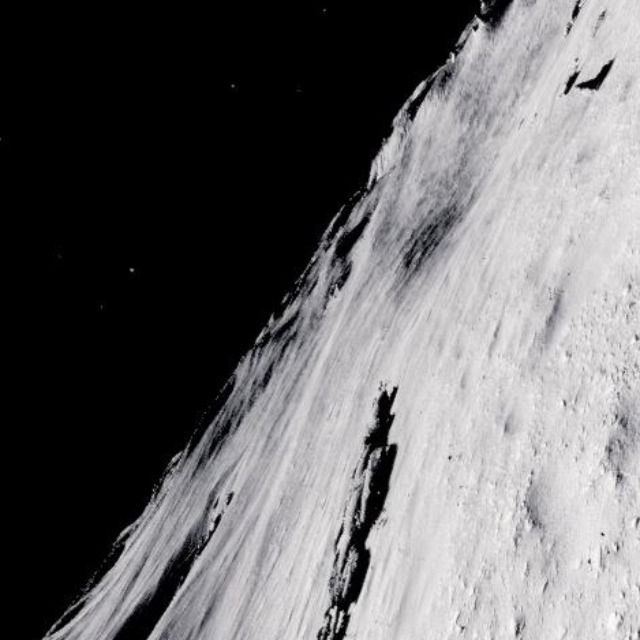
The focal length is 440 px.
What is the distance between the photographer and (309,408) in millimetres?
52756

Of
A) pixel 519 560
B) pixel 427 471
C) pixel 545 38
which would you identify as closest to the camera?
pixel 519 560

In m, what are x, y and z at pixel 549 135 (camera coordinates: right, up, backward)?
(6.07, 4.90, -11.33)

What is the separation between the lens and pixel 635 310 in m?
3.56

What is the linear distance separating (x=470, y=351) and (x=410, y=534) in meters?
3.31

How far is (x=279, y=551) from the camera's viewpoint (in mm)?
33050

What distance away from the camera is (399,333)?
78.9 ft

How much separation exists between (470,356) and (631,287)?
453cm

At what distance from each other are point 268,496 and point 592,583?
55.1m

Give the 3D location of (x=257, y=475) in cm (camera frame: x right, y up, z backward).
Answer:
(-1094, -2664, -7869)

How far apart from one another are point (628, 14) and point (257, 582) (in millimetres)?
38665

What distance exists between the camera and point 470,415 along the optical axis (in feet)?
21.8

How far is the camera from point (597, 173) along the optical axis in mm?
5882

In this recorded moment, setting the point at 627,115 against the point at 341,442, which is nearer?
the point at 627,115

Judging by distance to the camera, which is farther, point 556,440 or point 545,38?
point 545,38

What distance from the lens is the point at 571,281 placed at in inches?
201

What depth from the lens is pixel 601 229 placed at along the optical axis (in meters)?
4.91

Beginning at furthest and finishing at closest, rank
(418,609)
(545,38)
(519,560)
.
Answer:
(545,38) > (418,609) > (519,560)

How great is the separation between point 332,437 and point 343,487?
30.5 ft

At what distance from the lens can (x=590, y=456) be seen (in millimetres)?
3337

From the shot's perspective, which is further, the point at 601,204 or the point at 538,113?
the point at 538,113

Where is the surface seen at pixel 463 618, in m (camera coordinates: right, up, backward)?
(1.26, -2.61, -4.19)

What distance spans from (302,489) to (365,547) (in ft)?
85.4
